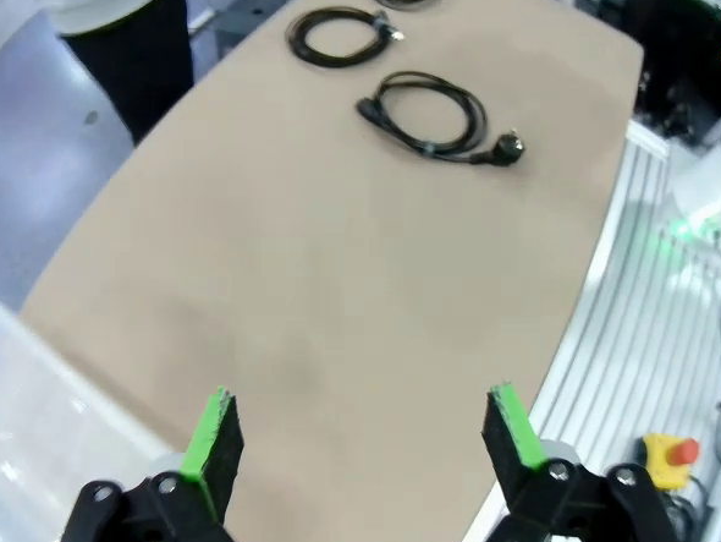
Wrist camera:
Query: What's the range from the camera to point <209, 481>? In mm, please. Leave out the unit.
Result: 106
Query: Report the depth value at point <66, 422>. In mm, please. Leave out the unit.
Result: 413
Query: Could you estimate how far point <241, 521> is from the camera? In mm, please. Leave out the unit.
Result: 390
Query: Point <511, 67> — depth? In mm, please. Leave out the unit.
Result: 618
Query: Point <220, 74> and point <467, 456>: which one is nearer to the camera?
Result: point <467, 456>
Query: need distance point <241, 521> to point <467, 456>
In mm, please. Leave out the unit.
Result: 241
